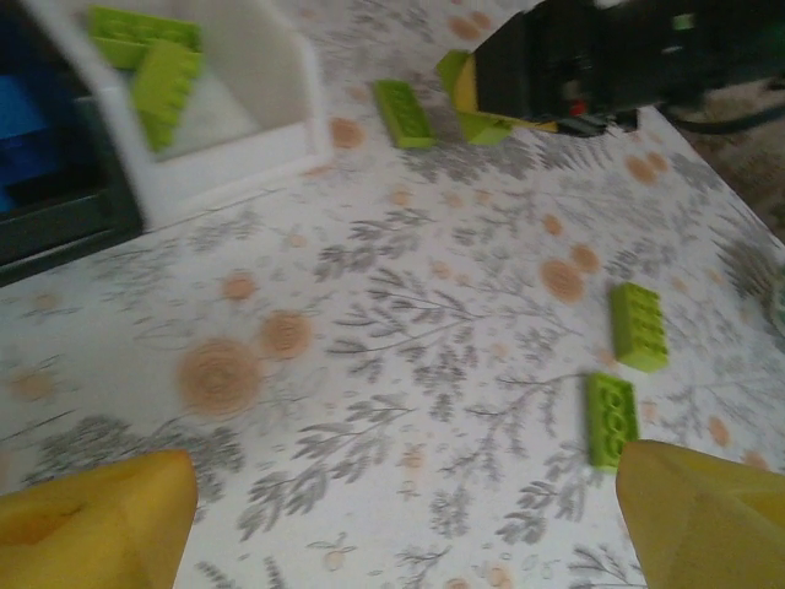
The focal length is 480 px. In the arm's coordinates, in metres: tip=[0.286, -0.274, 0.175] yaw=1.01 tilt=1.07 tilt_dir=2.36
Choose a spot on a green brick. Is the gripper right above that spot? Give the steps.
Green brick: at (639, 334)
Going straight down, the gripper lands at: (277, 547)
Offset right in the picture ≈ 0.241 m
Offset up in the picture ≈ 0.143 m
Picture right, in the arm's axes = (cos(yaw), sin(yaw)) = (cos(1.01), sin(1.01)) = (0.532, 0.847)
Picture up, in the arm's axes = (-sin(yaw), cos(yaw)) = (-0.847, 0.532)
Move = offset right · picture right + offset up · picture up = 0.241 · (0.532, 0.847) + 0.143 · (-0.847, 0.532) = (0.007, 0.280) m
Target = tip + move = (0.286, -0.274) + (0.007, 0.280) = (0.293, 0.006) m
Distance to move = √(0.007² + 0.280²) = 0.280 m
Lined up (within 0.02 m)? 0.280 ≥ 0.02, so no
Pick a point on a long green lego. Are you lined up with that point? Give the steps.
Long green lego: at (162, 82)
Going straight down, the gripper lands at: (277, 547)
Offset right in the picture ≈ -0.103 m
Offset up in the picture ≈ 0.234 m
Picture right, in the arm's axes = (cos(yaw), sin(yaw)) = (cos(1.01), sin(1.01)) = (0.532, 0.847)
Picture up, in the arm's axes = (-sin(yaw), cos(yaw)) = (-0.847, 0.532)
Move = offset right · picture right + offset up · picture up = -0.103 · (0.532, 0.847) + 0.234 · (-0.847, 0.532) = (-0.253, 0.037) m
Target = tip + move = (0.286, -0.274) + (-0.253, 0.037) = (0.033, -0.237) m
Distance to move = √((-0.253)² + 0.037²) = 0.256 m
Lined up (within 0.02 m)? 0.256 ≥ 0.02, so no
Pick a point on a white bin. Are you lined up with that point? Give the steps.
White bin: at (252, 95)
Going straight down, the gripper lands at: (277, 547)
Offset right in the picture ≈ -0.055 m
Offset up in the picture ≈ 0.263 m
Picture right, in the arm's axes = (cos(yaw), sin(yaw)) = (cos(1.01), sin(1.01)) = (0.532, 0.847)
Picture up, in the arm's axes = (-sin(yaw), cos(yaw)) = (-0.847, 0.532)
Move = offset right · picture right + offset up · picture up = -0.055 · (0.532, 0.847) + 0.263 · (-0.847, 0.532) = (-0.252, 0.093) m
Target = tip + move = (0.286, -0.274) + (-0.252, 0.093) = (0.034, -0.181) m
Distance to move = √((-0.252)² + 0.093²) = 0.269 m
Lined up (within 0.02 m)? 0.269 ≥ 0.02, so no
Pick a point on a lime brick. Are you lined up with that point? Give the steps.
Lime brick: at (407, 125)
Going straight down, the gripper lands at: (277, 547)
Offset right in the picture ≈ 0.060 m
Offset up in the picture ≈ 0.292 m
Picture right, in the arm's axes = (cos(yaw), sin(yaw)) = (cos(1.01), sin(1.01)) = (0.532, 0.847)
Picture up, in the arm's axes = (-sin(yaw), cos(yaw)) = (-0.847, 0.532)
Move = offset right · picture right + offset up · picture up = 0.060 · (0.532, 0.847) + 0.292 · (-0.847, 0.532) = (-0.215, 0.206) m
Target = tip + move = (0.286, -0.274) + (-0.215, 0.206) = (0.071, -0.068) m
Distance to move = √((-0.215)² + 0.206²) = 0.298 m
Lined up (within 0.02 m)? 0.298 ≥ 0.02, so no
